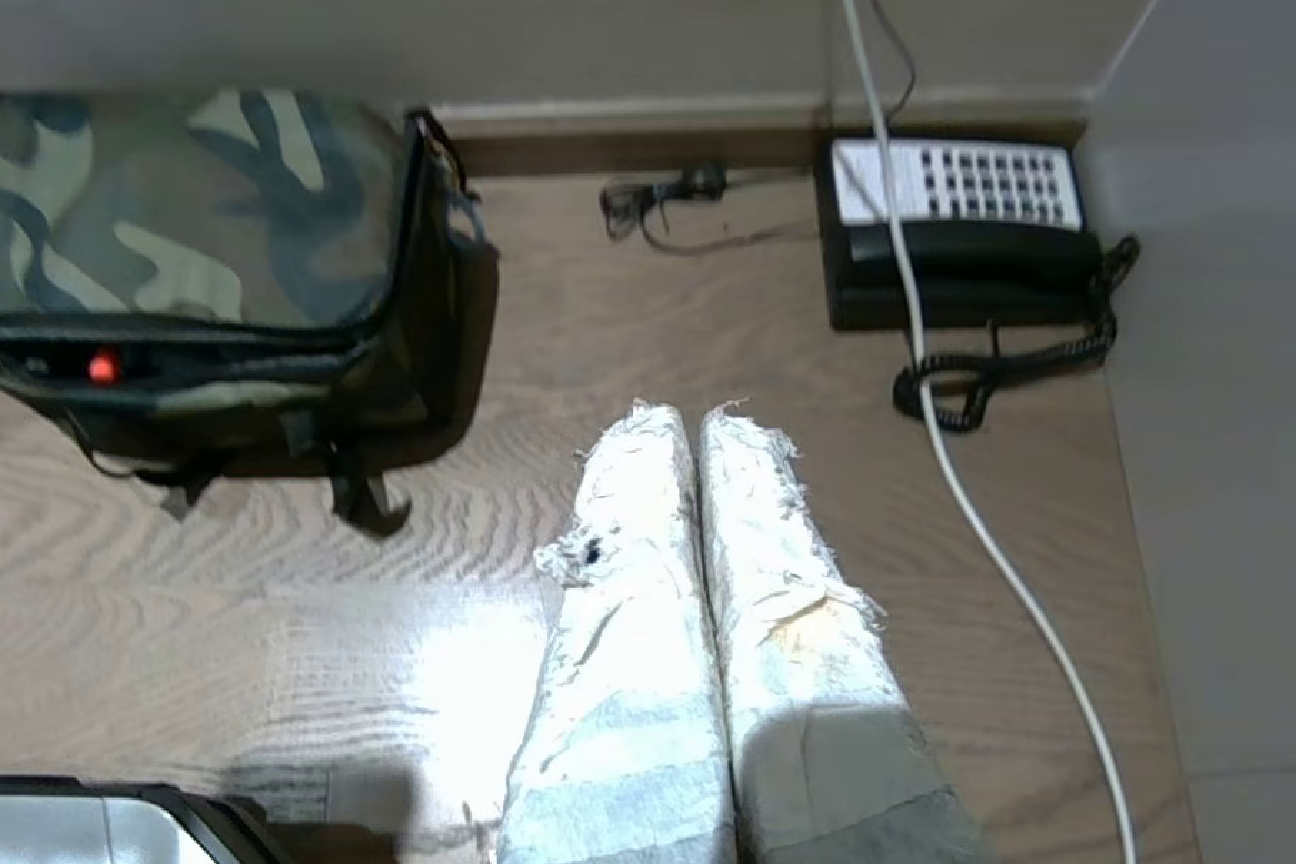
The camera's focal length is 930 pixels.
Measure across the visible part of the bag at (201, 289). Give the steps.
Real size ≈ 30.5 cm
Endpoints: (173, 485), (230, 89)
Size in pixels = sqrt((230 - 173)^2 + (485 - 89)^2) = 400 px
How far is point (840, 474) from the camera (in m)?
0.719
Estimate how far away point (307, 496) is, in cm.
72.9
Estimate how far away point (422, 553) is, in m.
0.710
